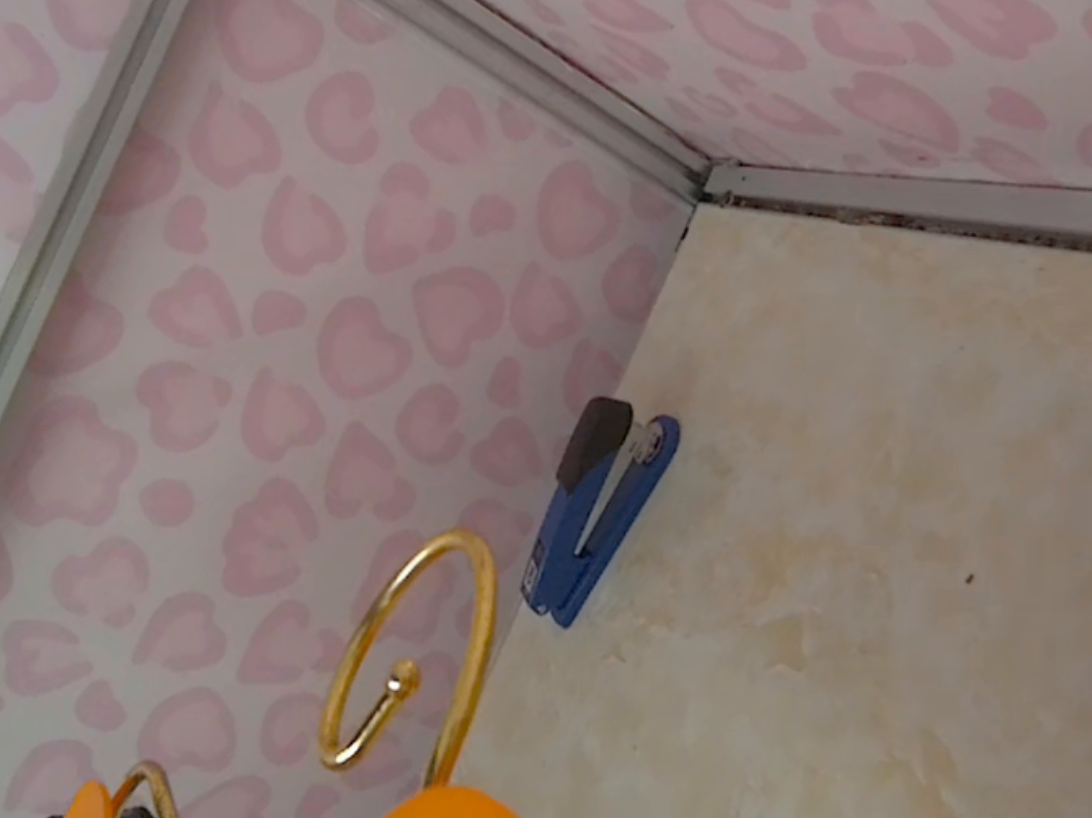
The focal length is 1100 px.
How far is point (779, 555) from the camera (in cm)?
60.5
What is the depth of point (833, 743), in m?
0.524
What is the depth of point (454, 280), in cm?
83.3
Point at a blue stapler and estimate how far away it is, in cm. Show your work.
Pixel: (601, 518)
Endpoints: (535, 612), (635, 422)
Size in pixels = √((635 - 535)² + (612 - 422)²) = 215 px
Actual size ≈ 13.9 cm
Depth = focal length × actual size / size in pixels = 1100 × 13.9 / 215 = 71.1 cm
